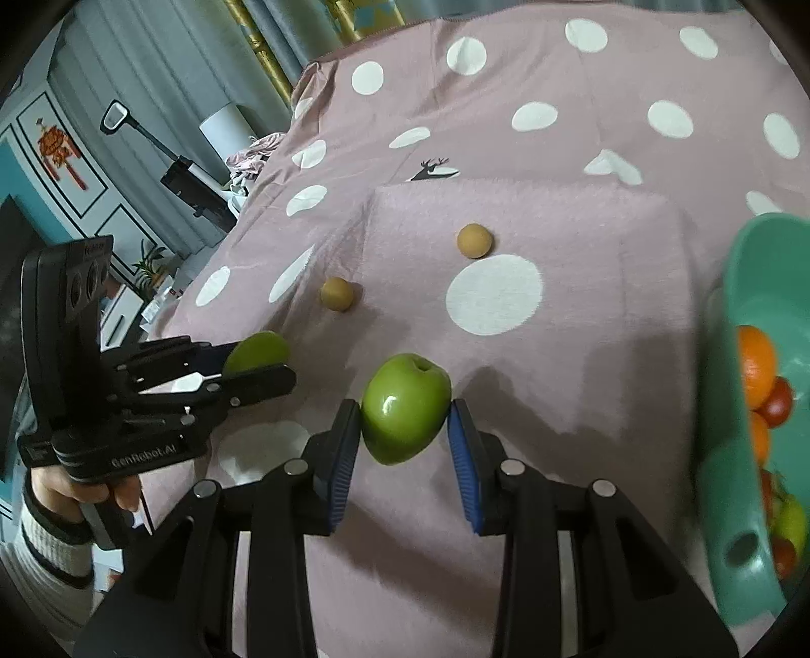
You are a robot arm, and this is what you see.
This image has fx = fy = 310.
| the green apple at (406, 398) measured width | 3 cm |
| camera depth of the green apple at (406, 398) | 11 cm |
